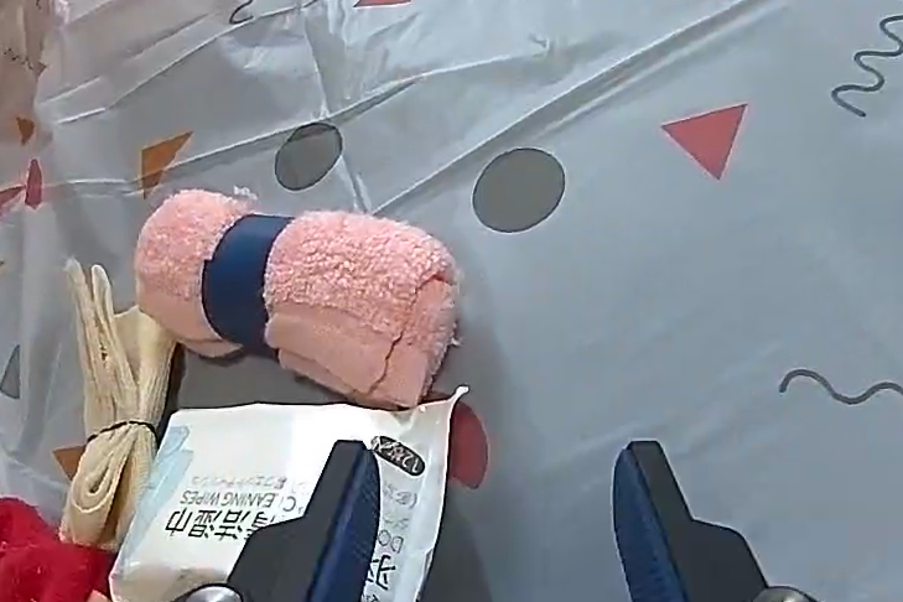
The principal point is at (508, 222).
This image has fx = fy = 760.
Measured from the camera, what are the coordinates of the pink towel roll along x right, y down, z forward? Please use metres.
(-0.039, 0.012, 0.202)
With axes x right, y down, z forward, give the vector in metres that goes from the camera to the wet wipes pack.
(-0.068, 0.057, 0.187)
